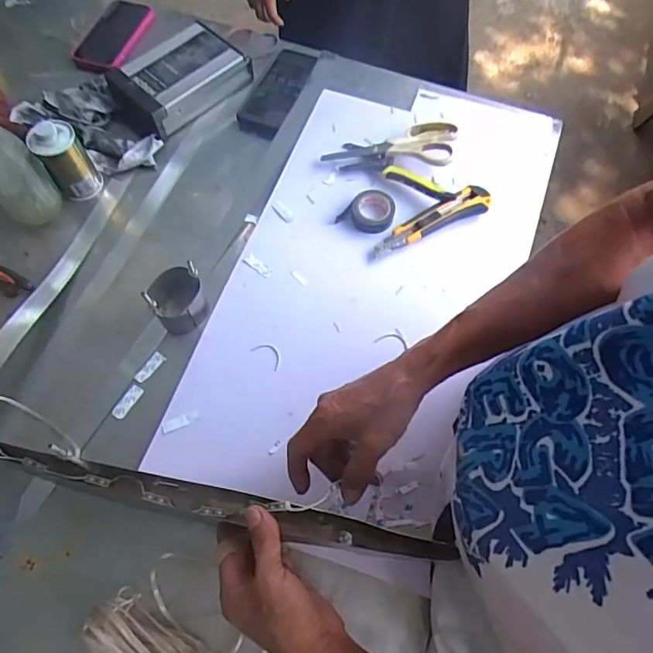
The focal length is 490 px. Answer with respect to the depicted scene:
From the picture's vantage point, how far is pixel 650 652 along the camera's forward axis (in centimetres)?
22.4

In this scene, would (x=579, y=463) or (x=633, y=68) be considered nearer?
(x=579, y=463)

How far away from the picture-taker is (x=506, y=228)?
63.5cm

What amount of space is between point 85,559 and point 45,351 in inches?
9.16

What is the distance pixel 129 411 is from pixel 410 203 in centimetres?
42.4

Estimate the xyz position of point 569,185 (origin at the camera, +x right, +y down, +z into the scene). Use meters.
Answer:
(0.834, -0.484, 1.669)

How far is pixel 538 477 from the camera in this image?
294 millimetres

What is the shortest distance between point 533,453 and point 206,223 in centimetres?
50.7

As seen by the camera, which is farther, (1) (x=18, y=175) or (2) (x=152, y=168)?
(2) (x=152, y=168)

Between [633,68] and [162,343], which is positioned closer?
[162,343]

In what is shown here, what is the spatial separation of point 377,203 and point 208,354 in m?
0.289

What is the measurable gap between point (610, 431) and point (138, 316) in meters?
0.510

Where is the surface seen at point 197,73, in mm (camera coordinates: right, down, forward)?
(-184, -361, 695)

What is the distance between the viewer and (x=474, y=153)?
672 millimetres

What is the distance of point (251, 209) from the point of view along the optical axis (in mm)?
665

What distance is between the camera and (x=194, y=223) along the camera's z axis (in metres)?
0.652

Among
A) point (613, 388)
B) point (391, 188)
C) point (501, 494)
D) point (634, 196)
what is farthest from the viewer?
point (391, 188)

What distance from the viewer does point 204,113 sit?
0.753 metres

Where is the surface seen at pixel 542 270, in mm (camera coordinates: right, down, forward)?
(175, -45, 394)

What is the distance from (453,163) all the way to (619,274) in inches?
13.04

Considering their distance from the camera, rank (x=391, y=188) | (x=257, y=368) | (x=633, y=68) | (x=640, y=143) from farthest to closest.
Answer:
(x=633, y=68), (x=640, y=143), (x=391, y=188), (x=257, y=368)

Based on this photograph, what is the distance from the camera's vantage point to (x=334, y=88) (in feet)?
2.466

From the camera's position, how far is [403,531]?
46.9 centimetres
